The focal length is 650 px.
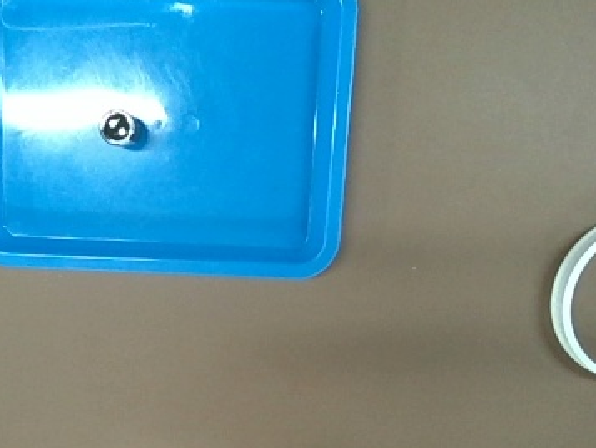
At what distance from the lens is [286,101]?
59.7 cm

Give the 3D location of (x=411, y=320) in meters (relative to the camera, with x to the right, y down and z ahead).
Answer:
(0.107, 0.093, 0.632)

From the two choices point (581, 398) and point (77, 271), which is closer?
point (77, 271)

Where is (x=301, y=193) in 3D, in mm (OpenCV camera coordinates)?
(1, -27, 607)

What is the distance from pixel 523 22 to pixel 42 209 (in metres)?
0.459

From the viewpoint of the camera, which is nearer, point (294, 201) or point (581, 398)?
point (294, 201)

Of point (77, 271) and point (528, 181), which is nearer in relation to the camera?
point (77, 271)

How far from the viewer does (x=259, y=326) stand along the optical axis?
2.014 ft

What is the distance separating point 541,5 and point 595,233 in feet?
0.681

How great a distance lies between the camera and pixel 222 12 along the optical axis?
583mm

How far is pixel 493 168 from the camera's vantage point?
62.6 centimetres

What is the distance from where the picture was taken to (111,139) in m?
0.539

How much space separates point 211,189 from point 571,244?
34.1 cm

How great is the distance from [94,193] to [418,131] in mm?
299

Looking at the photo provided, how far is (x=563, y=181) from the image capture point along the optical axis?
635 millimetres

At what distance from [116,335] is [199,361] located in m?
0.084

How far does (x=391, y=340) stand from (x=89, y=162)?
1.082ft

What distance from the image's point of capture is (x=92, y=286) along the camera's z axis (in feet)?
1.939

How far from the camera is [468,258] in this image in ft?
2.074

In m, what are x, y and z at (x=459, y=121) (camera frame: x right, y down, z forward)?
(0.142, -0.090, 0.618)

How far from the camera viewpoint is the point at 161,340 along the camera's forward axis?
60.4 centimetres
